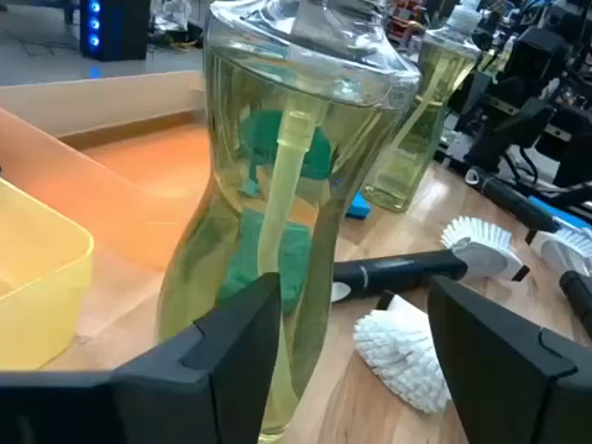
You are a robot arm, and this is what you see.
Operator: What movement along the gripper's own three axes takes its tips to the soap bottle at (449,53)?
Robot: Right 111 mm, up 81 mm, forward 335 mm.
Operator: How far is the brush handle at (399,272) displaced sideways from the gripper fingers?
Robot: Right 51 mm.
Operator: how far in front of the tool tip is the brush handle at (399,272), along the approach
Robot: 211 mm.
